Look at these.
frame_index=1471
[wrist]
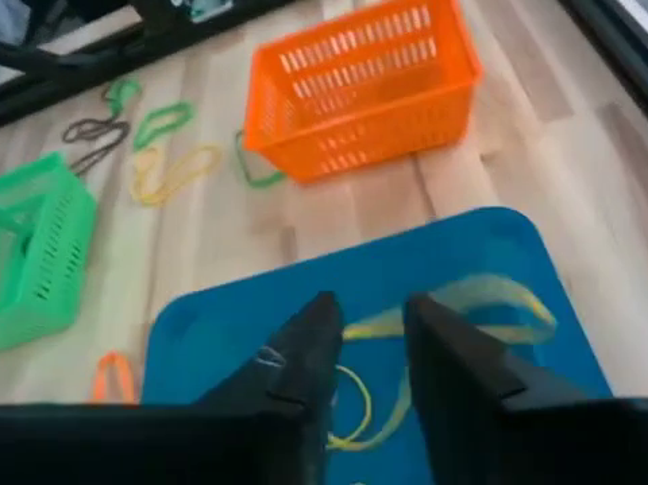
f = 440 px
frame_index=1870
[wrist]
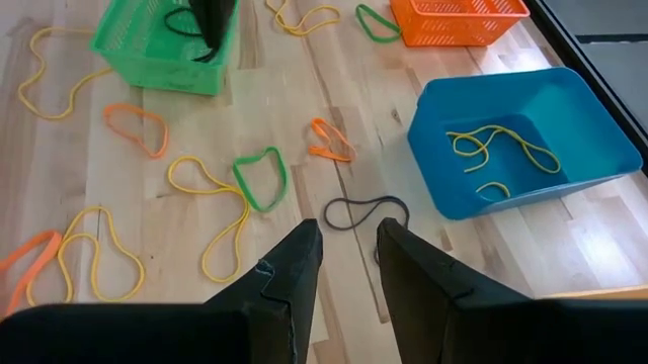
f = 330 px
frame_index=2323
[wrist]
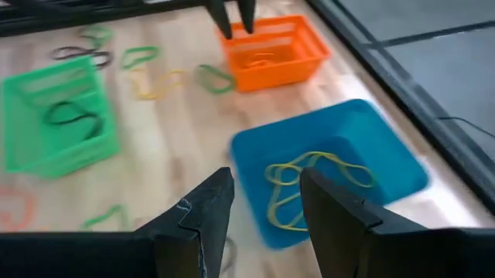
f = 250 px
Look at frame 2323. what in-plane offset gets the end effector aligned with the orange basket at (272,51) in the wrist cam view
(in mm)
The offset is 35 millimeters to the right and 41 millimeters up.

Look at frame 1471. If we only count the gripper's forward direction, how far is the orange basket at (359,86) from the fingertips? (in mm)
283 millimeters forward.

